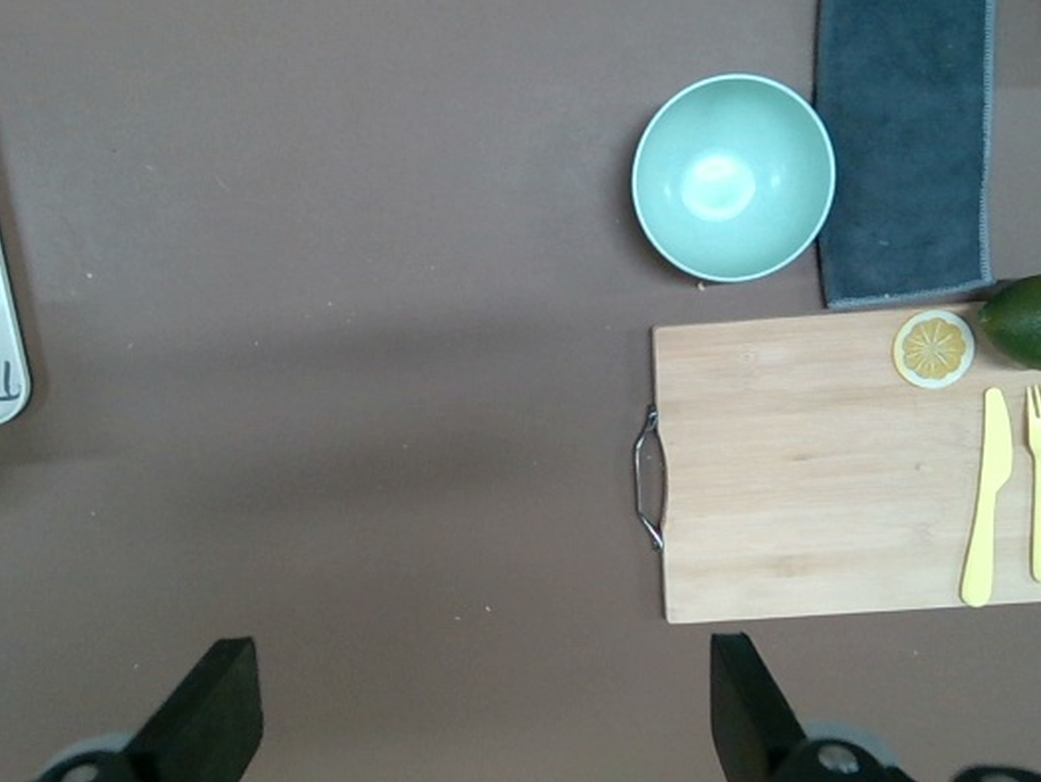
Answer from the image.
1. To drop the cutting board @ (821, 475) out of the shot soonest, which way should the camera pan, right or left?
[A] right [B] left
B
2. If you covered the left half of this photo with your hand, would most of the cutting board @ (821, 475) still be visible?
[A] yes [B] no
A
